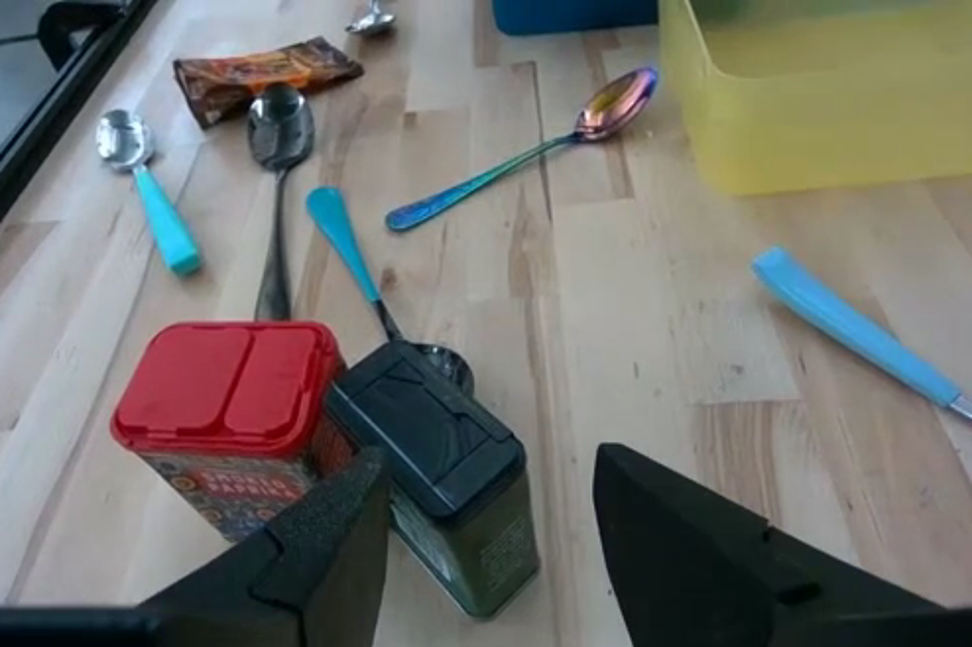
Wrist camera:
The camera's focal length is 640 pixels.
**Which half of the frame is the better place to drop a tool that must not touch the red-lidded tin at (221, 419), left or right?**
right

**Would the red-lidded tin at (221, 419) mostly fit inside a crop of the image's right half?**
no

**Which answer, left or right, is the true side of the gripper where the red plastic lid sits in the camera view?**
left

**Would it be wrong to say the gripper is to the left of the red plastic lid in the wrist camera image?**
yes

